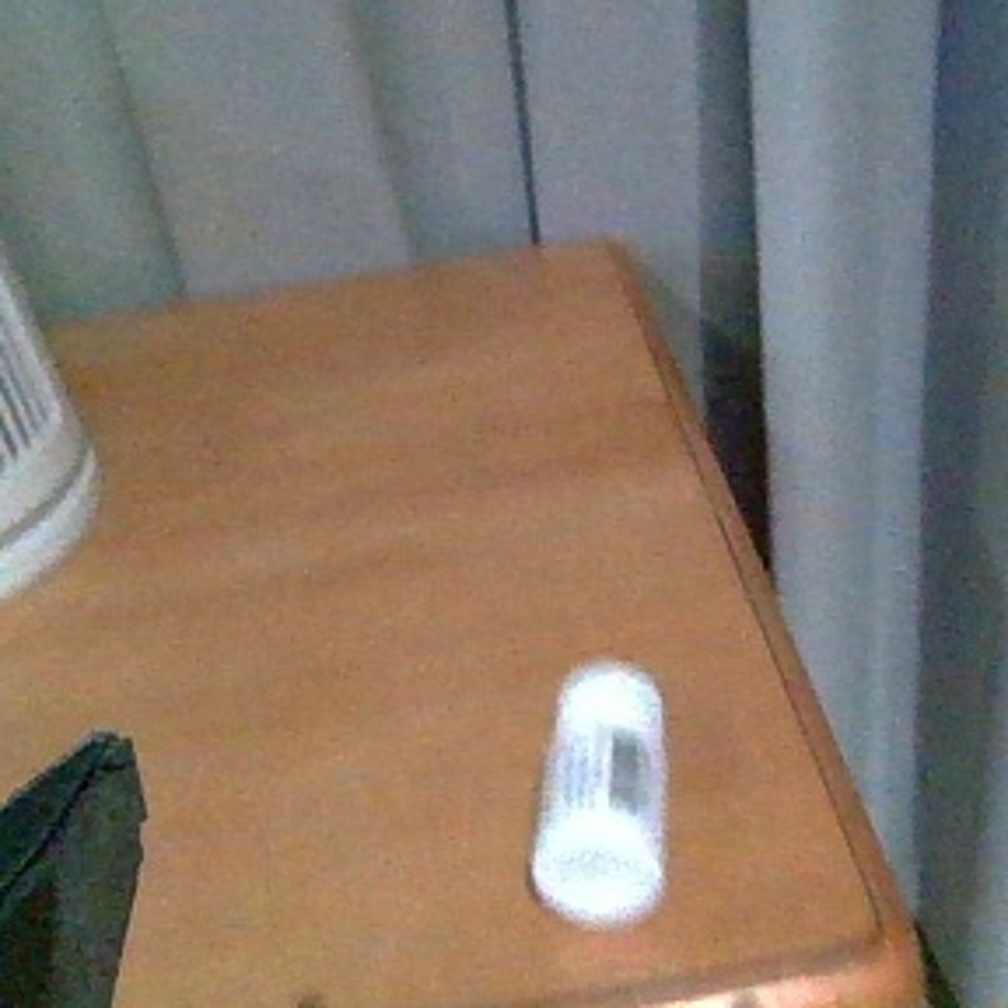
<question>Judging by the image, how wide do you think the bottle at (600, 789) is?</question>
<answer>In reality, the bottle at (600, 789) is 3.0 centimeters wide.</answer>
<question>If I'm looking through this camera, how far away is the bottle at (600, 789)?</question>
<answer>The bottle at (600, 789) is at a depth of 32.3 centimeters.</answer>
